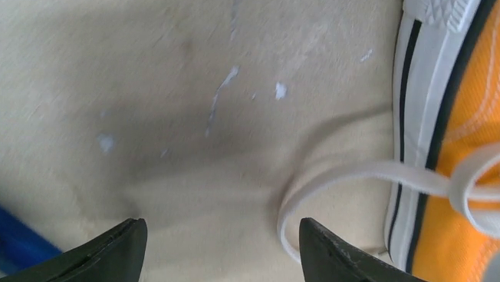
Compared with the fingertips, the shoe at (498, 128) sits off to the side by 100 mm to the right.
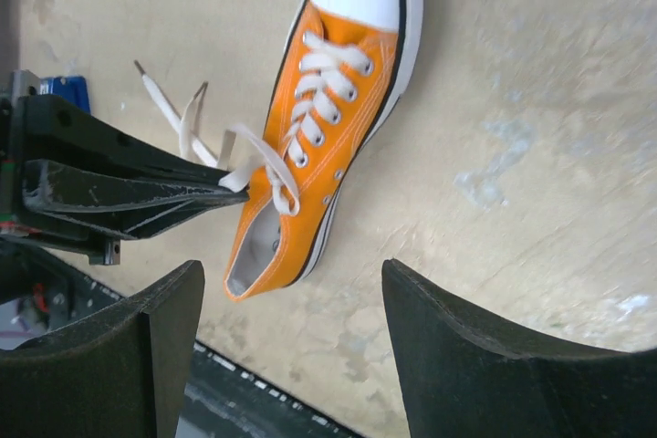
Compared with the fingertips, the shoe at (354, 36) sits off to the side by 36 mm to the right.
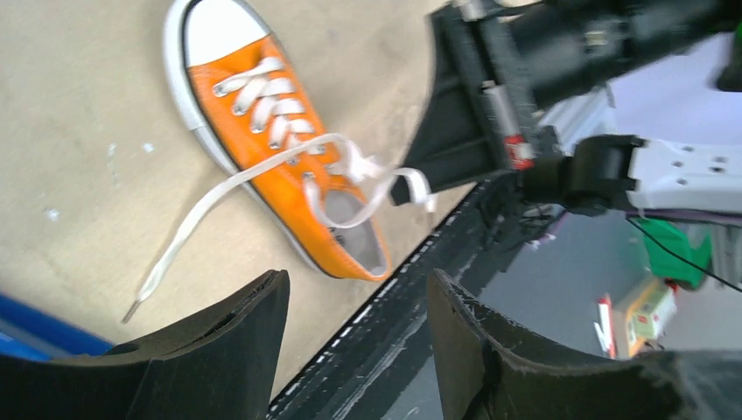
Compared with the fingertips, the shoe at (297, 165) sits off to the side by 50 mm to the left.
